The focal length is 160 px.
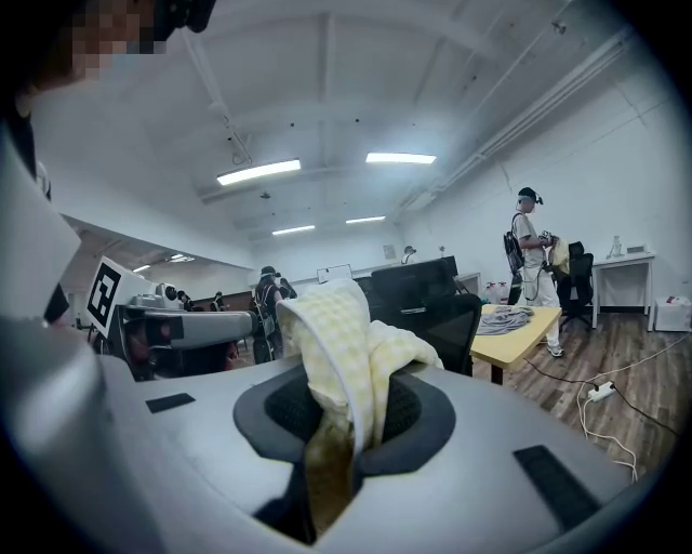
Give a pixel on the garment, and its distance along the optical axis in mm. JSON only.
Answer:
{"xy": [335, 335], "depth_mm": 75}

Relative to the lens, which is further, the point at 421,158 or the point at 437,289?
the point at 421,158

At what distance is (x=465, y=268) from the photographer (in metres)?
3.582

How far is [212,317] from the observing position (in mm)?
118

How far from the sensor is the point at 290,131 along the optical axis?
7.230 ft

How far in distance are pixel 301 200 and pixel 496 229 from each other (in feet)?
15.602

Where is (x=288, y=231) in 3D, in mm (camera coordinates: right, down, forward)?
(-2033, -1455, 5292)

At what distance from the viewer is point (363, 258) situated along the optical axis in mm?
5789

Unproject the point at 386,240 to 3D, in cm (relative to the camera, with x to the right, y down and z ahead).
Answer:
(141.2, -120.5, 582.3)

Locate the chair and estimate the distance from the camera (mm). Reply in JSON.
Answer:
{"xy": [433, 315], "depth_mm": 587}

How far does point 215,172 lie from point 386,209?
508.3 centimetres

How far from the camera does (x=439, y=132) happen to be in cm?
247.5

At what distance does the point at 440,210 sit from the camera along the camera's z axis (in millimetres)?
4022

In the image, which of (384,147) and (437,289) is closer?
(437,289)

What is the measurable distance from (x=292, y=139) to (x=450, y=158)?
335.1 centimetres

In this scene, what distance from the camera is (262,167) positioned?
1938 mm

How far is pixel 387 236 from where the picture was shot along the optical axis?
19.117ft

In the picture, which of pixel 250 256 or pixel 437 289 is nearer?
pixel 437 289

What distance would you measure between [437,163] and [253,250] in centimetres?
641.8
